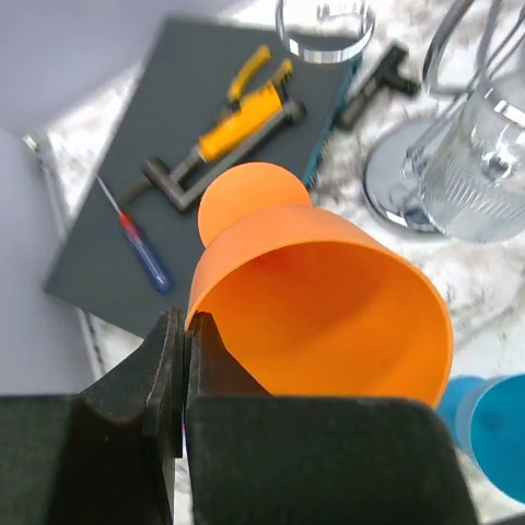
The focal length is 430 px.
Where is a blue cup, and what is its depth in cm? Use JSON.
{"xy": [500, 418], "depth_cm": 32.6}
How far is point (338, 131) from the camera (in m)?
0.545
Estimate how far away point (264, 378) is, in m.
0.174
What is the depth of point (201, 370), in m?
0.091
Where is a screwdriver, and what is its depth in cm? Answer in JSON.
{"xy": [154, 268], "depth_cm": 52.0}
